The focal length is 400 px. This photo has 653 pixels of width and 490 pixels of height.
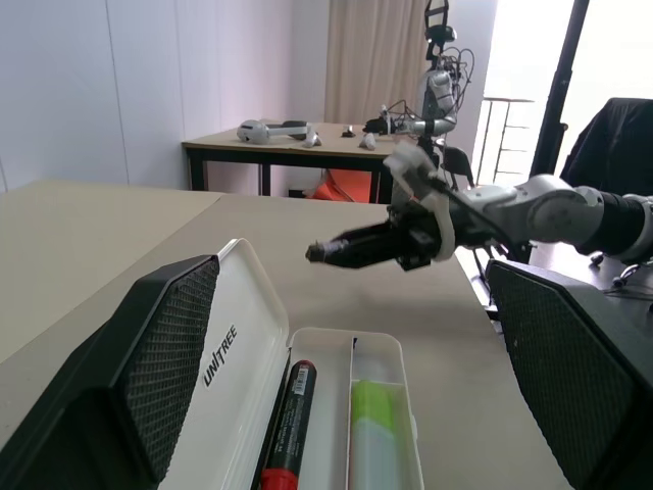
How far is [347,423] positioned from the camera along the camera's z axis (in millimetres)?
262

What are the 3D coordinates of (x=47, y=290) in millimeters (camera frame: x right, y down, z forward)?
(-281, 44, 410)

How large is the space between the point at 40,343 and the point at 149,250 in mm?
210

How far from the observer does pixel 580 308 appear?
0.226 ft

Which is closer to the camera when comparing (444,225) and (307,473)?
(307,473)

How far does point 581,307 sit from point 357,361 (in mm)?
263

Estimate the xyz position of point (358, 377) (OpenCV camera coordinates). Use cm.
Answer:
(2.7, 9.8, 30.1)

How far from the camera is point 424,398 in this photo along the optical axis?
28.5cm

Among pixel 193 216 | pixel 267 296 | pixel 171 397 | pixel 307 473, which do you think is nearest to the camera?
pixel 171 397

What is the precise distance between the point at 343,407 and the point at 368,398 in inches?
0.97

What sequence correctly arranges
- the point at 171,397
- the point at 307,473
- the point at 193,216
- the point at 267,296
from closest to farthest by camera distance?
the point at 171,397
the point at 307,473
the point at 267,296
the point at 193,216

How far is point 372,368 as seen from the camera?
1.025ft

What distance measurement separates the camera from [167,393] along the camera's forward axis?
0.07 meters

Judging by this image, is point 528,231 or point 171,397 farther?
point 528,231

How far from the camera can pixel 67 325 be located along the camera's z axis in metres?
0.35

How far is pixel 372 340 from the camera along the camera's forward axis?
331 mm

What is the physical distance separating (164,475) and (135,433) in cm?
1.5

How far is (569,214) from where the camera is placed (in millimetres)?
361

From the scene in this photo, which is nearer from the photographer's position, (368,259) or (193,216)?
(368,259)

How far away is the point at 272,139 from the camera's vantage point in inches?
63.75

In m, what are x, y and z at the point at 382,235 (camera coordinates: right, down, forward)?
(0.054, -0.011, 0.371)

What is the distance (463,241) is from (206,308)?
0.32m
